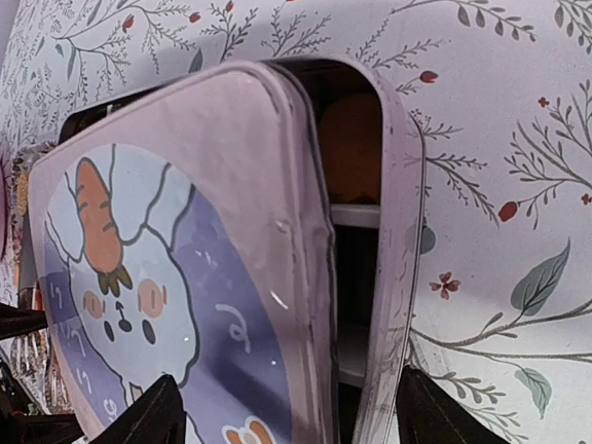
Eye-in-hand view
The distance of the surface at (253, 123) from the surface at (311, 245) is about 3.3cm.
From the lens, the surface at (8, 208) is about 36.3cm away.
From the lens, the surface at (266, 116) is about 8.2cm away.
Seen from the camera, the surface at (307, 291) lies at a depth of 8.1cm.
The range from the camera to the surface at (311, 245) is 8.2cm.
